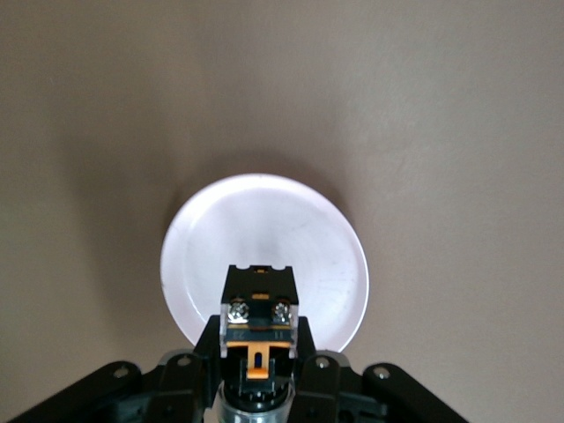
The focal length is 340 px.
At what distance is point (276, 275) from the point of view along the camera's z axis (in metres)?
0.160

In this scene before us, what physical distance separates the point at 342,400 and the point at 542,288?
256 millimetres

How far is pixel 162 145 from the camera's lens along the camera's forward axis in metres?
0.310

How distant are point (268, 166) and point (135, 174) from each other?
5.04 inches

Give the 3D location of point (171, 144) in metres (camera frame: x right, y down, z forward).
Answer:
(-0.102, -0.062, 0.308)

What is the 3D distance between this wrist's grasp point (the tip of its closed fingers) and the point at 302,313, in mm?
153

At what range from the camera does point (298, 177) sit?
29.4cm

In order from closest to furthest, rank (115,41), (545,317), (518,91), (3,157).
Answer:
(518,91) → (545,317) → (115,41) → (3,157)

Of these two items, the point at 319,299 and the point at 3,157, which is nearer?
the point at 319,299

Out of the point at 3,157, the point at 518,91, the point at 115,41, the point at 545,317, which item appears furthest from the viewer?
the point at 3,157

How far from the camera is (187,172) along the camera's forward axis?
1.017 feet

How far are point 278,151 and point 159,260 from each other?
15.7 cm

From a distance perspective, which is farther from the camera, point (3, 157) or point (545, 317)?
point (3, 157)

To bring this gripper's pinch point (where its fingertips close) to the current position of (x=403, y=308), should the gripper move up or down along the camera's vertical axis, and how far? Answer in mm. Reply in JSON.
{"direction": "down", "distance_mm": 24}

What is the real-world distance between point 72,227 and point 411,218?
324 millimetres

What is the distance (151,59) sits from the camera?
0.978 feet

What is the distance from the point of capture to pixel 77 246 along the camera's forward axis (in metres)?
0.343

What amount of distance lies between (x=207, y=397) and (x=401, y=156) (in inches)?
8.94

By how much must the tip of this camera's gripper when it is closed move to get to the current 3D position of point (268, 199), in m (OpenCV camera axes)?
(-0.003, -0.071, 0.133)

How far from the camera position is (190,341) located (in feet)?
1.043

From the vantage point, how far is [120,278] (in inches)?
13.39

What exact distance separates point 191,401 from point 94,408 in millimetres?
29

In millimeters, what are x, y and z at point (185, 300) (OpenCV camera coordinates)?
(-93, 82, 322)

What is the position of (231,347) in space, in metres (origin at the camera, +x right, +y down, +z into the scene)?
(-0.021, 0.054, 0.137)

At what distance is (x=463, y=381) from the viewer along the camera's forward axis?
29.9 centimetres

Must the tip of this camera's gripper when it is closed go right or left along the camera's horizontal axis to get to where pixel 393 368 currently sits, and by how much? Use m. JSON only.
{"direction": "right", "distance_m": 0.047}

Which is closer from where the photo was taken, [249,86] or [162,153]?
[249,86]
